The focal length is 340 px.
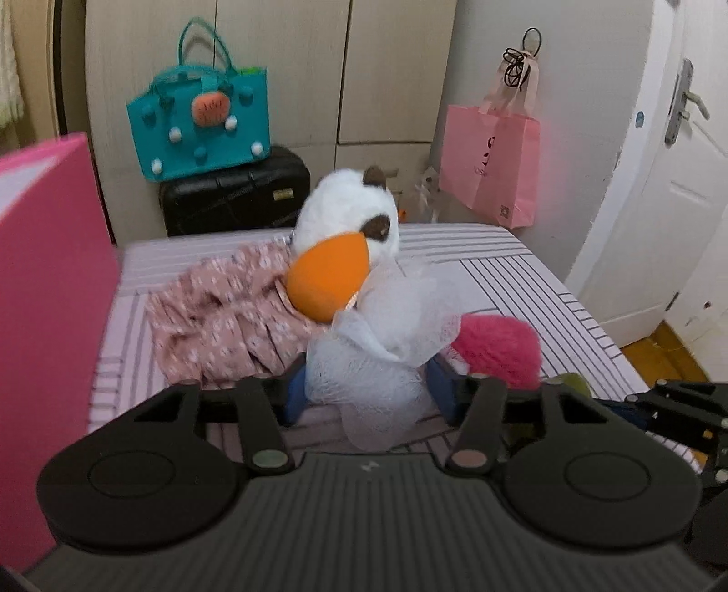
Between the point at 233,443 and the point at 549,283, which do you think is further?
the point at 549,283

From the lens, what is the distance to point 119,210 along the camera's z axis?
0.759 m

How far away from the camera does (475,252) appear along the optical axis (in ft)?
0.975

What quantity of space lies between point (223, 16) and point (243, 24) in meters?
0.060

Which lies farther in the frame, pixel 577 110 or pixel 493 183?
pixel 493 183

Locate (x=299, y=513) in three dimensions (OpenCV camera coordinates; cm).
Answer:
(-1.1, 3.8, 4.5)

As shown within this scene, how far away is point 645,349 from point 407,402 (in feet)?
5.346

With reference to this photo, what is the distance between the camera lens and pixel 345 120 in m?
0.919

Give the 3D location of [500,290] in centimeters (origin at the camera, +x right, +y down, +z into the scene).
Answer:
(10.6, 0.8, 25.8)

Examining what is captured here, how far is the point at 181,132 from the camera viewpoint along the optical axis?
58.0 centimetres

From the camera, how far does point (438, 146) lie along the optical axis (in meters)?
1.062

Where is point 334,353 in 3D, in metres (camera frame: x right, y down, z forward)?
(-0.013, 0.027, 0.126)

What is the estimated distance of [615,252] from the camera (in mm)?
674

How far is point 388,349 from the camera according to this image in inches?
5.21

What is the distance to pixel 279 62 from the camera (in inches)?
28.65

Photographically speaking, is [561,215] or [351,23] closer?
[561,215]

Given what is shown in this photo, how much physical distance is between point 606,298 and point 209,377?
1.008m

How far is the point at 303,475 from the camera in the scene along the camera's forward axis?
5.4 cm

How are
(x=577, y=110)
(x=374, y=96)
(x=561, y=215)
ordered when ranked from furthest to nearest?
(x=374, y=96), (x=561, y=215), (x=577, y=110)

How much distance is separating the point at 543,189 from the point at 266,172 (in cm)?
63.4

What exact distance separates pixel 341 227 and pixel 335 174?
0.044 m

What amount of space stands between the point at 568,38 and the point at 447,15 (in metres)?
0.449

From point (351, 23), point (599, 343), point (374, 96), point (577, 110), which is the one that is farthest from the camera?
point (374, 96)
